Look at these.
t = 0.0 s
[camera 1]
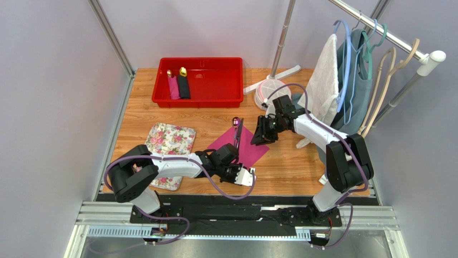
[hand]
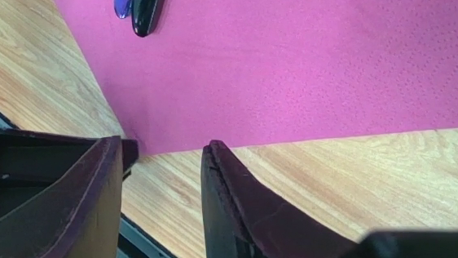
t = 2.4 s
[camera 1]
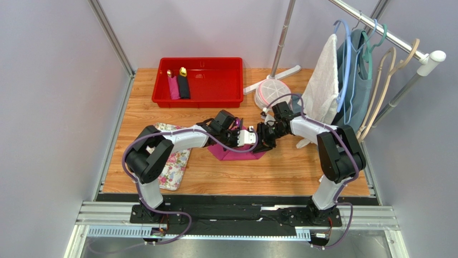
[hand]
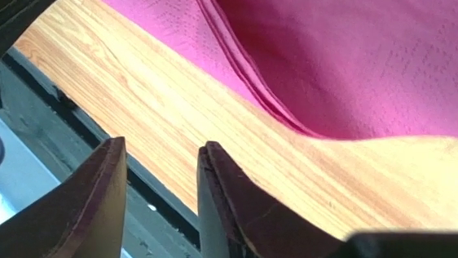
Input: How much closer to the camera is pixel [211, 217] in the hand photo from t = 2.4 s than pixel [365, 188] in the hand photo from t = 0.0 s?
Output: 12.1 centimeters
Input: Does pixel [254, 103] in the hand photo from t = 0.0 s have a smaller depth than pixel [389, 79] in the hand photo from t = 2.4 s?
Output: No
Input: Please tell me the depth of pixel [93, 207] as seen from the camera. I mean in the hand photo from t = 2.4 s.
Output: 9.3 centimeters
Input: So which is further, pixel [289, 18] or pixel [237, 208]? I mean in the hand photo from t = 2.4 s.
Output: Pixel [289, 18]
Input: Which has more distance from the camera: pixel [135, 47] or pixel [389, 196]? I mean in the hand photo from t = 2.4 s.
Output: Pixel [135, 47]
